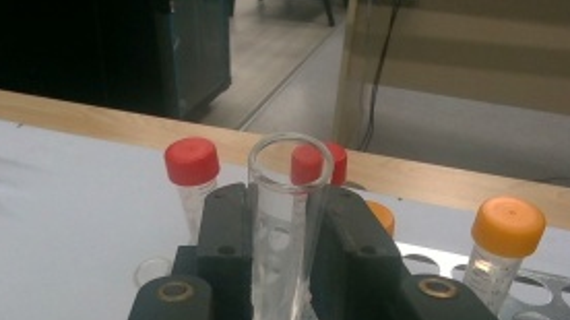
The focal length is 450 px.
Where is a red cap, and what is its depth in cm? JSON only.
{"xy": [191, 153], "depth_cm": 17.4}
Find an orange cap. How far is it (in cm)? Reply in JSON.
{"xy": [511, 221], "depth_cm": 14.7}
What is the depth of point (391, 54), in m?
1.374
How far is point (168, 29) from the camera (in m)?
1.483
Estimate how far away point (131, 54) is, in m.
1.457
